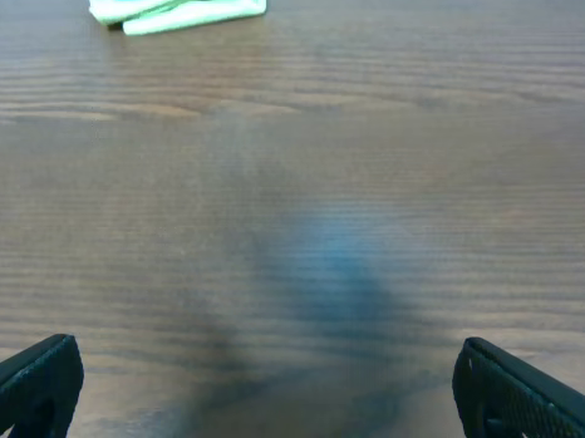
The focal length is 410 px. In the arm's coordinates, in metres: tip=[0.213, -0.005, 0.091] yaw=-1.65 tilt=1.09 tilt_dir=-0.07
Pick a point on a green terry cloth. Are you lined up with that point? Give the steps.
Green terry cloth: pixel (206, 13)
Spot straight below the gripper: (263, 428)
Gap right in the image ≈ -0.053 m
Gap up in the image ≈ 0.330 m
Image right, in the arm's axes = (cos(yaw), sin(yaw)) = (cos(-1.65), sin(-1.65)) = (-0.079, -0.997)
Image up, in the arm's axes = (-sin(yaw), cos(yaw)) = (0.997, -0.079)
Move = gap right × image right + gap up × image up = -0.053 × (-0.079, -0.997) + 0.330 × (0.997, -0.079) = (0.333, 0.027) m
Target = tip + move = (0.213, -0.005) + (0.333, 0.027) = (0.546, 0.022) m
Length of the move = √(0.333² + 0.027²) = 0.334 m
Lined up (within 0.02 m)? 0.334 ≥ 0.02, so no
